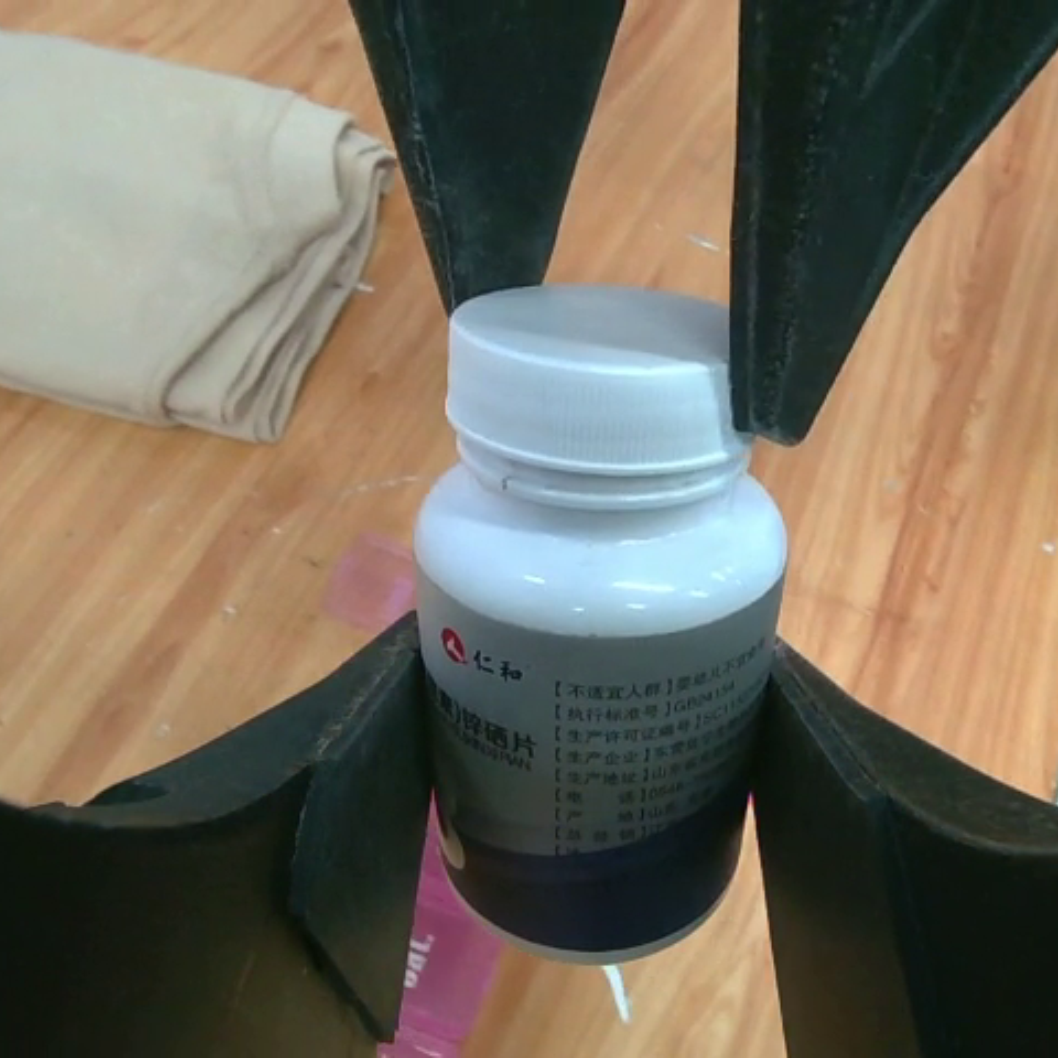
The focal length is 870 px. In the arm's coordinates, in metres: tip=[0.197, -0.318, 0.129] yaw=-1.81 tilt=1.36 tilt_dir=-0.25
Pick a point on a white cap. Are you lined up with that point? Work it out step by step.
White cap: at (591, 380)
Where the gripper would land if it went straight down: (597, 644)
Offset right in the image: about -0.003 m
Offset up in the image: about 0.001 m
Image right, in the arm's axes = (cos(yaw), sin(yaw)) = (cos(-1.81), sin(-1.81)) = (-0.237, -0.972)
Image up, in the arm's axes = (-sin(yaw), cos(yaw)) = (0.972, -0.237)
Move = offset right * image right + offset up * image up = -0.003 * (-0.237, -0.972) + 0.001 * (0.972, -0.237) = (0.002, 0.003) m
New position = tip + move = (0.197, -0.318) + (0.002, 0.003) = (0.199, -0.315) m
Length of the move = sqrt(0.002^2 + 0.003^2) = 0.004 m
Lined up (within 0.02 m)? 0.004 < 0.02, so yes
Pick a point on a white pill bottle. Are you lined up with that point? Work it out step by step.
White pill bottle: at (600, 541)
Where the gripper would land if it went straight down: (597, 644)
Offset right in the image: about -0.002 m
Offset up in the image: about -0.010 m, ignoring height (the point only appears above the landing spot because of the viewpoint)
Image right, in the arm's axes = (cos(yaw), sin(yaw)) = (cos(-1.81), sin(-1.81)) = (-0.237, -0.972)
Image up, in the arm's axes = (-sin(yaw), cos(yaw)) = (0.972, -0.237)
Move = offset right * image right + offset up * image up = -0.002 * (-0.237, -0.972) + (-0.010) * (0.972, -0.237) = (-0.009, 0.004) m
New position = tip + move = (0.197, -0.318) + (-0.009, 0.004) = (0.188, -0.314) m
Length of the move = sqrt((-0.009)^2 + 0.004^2) = 0.010 m
Lined up (within 0.02 m)? 0.010 < 0.02, so yes
